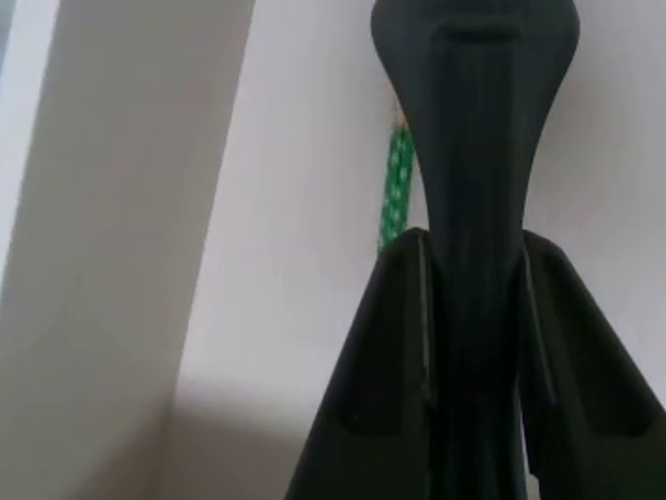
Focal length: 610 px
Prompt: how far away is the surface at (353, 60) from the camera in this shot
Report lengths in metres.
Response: 0.35 m

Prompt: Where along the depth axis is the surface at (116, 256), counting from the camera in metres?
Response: 0.30 m

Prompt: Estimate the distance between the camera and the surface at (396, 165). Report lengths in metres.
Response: 0.34 m

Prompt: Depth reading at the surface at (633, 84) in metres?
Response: 0.31 m

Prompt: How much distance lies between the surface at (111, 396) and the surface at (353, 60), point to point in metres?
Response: 0.22 m

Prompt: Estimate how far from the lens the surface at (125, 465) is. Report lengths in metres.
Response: 0.35 m

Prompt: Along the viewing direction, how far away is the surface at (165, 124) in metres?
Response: 0.31 m

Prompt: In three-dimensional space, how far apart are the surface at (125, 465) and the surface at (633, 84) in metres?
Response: 0.34 m

